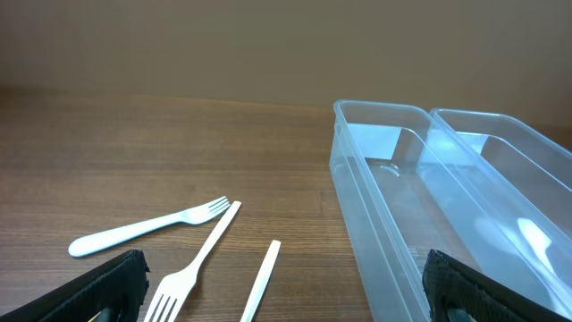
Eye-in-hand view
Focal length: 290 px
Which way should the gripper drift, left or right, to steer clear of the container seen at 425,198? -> left
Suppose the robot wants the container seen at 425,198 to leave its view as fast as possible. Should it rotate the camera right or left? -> left
